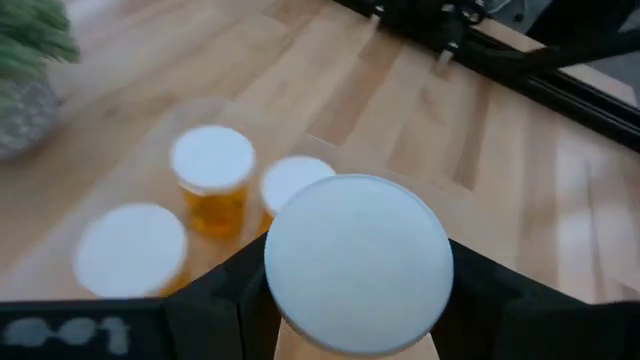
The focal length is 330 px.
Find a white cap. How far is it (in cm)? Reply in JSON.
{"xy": [358, 258], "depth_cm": 7.8}
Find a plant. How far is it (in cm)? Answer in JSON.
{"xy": [36, 40], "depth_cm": 17.8}
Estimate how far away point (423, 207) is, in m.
0.085
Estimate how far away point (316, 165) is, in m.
0.189
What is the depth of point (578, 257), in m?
0.303
